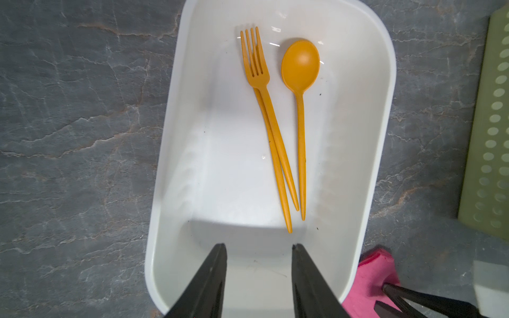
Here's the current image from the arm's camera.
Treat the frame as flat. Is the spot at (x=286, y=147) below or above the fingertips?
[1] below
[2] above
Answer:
[2] above
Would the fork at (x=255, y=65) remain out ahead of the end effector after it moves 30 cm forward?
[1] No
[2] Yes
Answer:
[1] No
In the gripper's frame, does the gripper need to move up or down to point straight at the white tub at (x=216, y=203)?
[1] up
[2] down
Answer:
[2] down
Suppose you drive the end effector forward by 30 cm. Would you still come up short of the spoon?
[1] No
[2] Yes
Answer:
[1] No
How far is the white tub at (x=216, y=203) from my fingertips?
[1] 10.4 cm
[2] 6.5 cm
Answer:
[1] 10.4 cm
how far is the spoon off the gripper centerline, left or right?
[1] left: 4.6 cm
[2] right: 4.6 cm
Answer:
[2] right: 4.6 cm
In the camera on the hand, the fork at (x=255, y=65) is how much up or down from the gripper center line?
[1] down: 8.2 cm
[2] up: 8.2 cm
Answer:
[2] up: 8.2 cm
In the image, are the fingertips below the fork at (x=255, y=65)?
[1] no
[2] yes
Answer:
[2] yes
